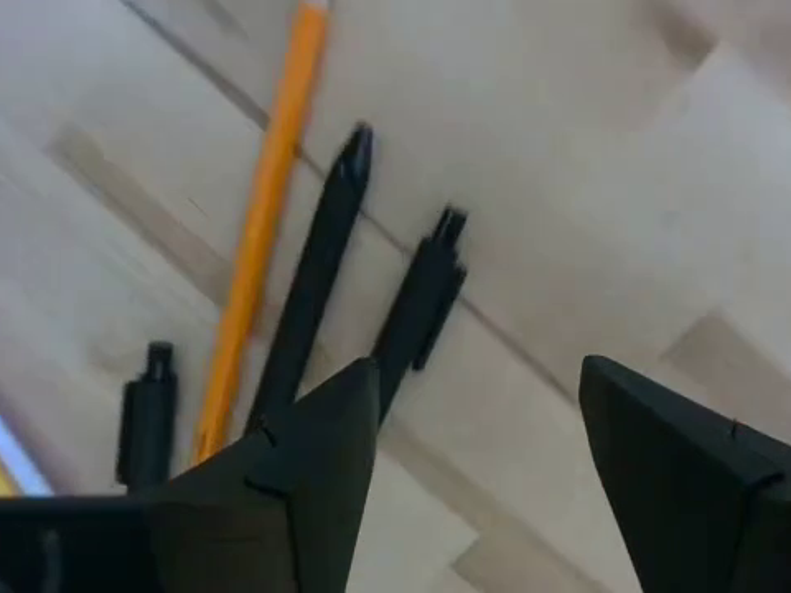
Q1. Would turning the camera right reduce the error in centring the orange pencil near column 254, row 256?
(A) yes
(B) no
A1. (B)

Q2. Of two statements, 'the orange pencil near column 254, row 256 is left of the centre' and 'the orange pencil near column 254, row 256 is right of the centre', which is false, the second or the first?
(A) the first
(B) the second
A2. (B)

